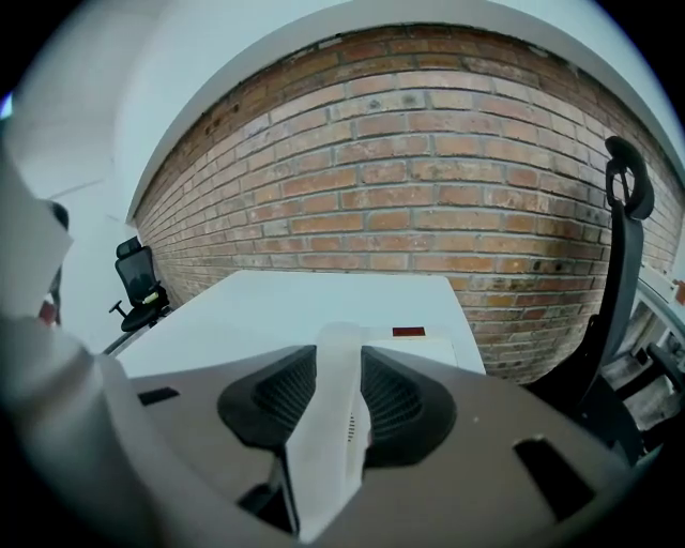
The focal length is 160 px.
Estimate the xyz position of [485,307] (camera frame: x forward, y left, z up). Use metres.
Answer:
(0.399, -0.445, -0.118)

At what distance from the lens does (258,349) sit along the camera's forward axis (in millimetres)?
257

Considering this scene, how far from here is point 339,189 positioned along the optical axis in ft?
1.31

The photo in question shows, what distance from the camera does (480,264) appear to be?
0.36 meters

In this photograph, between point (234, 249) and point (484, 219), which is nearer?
point (484, 219)

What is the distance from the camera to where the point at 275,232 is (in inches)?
20.48

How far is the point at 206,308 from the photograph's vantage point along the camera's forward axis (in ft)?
1.28

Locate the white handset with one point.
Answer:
(329, 427)

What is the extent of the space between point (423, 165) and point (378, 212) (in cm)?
15.8

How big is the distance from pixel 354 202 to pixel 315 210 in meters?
0.12

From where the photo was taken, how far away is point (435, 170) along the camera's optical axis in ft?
1.02

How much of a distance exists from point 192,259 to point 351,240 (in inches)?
40.90

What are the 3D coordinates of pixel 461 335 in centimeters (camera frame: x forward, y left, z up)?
(22.8, -20.4, -11.2)

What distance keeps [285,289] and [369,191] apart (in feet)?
1.17

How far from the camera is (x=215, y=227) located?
0.61 meters

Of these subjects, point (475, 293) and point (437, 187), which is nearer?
point (437, 187)

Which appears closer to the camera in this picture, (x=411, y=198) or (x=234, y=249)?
(x=411, y=198)

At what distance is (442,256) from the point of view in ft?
1.27
